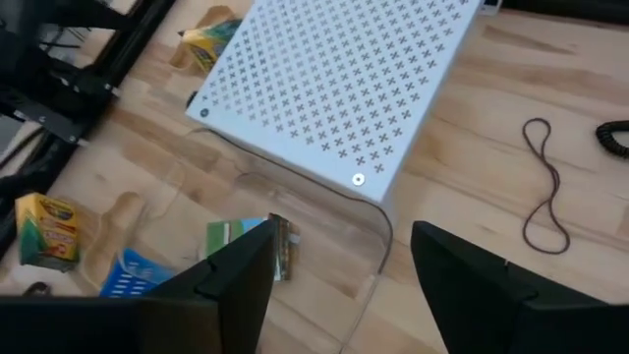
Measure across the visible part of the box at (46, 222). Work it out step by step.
True span ≈ 10.6 cm
Opposite edges: (45, 196), (49, 268)
Apparent span = sqrt((49 - 45)^2 + (268 - 196)^2) = 72 px
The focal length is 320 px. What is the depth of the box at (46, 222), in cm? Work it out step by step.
Distance from the camera = focal length * true span / apparent span = 320 * 10.6 / 72 = 47.1 cm
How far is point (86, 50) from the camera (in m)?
0.650
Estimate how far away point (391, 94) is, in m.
0.259
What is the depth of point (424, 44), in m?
0.265
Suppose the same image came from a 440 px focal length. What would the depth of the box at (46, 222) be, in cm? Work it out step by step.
Distance from the camera = focal length * true span / apparent span = 440 * 10.6 / 72 = 64.8 cm
